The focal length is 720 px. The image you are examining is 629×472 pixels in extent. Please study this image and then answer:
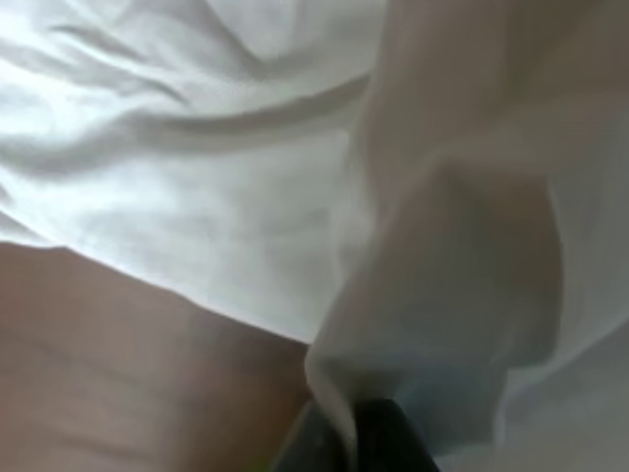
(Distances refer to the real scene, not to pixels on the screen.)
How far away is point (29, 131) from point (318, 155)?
0.062 meters

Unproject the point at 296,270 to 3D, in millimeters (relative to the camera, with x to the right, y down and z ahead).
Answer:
(-4, 8, 182)

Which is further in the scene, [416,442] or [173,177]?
[173,177]

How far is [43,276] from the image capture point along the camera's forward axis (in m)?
0.222

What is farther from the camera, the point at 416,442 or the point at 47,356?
the point at 47,356

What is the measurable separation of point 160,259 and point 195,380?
8.4 centimetres

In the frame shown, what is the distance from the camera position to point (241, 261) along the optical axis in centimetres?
18.0

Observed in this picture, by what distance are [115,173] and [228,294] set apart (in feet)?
0.150

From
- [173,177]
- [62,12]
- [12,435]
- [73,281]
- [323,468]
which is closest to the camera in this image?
[323,468]

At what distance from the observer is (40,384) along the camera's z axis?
258 millimetres

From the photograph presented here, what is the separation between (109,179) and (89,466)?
168 millimetres

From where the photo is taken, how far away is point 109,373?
251mm

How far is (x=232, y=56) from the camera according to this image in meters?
0.144

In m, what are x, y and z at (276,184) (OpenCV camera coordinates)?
(-0.008, -0.012, 0.163)

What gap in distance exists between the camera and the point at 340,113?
152mm

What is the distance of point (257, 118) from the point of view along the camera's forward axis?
0.153 m

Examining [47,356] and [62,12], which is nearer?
[62,12]

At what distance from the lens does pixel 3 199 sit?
6.69 inches

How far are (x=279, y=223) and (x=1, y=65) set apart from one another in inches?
2.68

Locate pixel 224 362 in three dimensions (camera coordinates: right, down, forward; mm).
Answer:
(-30, 42, 243)

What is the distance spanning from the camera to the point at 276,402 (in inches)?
10.01

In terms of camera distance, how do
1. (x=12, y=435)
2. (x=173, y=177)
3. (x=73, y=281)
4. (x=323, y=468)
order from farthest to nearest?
(x=12, y=435), (x=73, y=281), (x=173, y=177), (x=323, y=468)

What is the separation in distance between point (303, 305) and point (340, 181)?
0.046 m
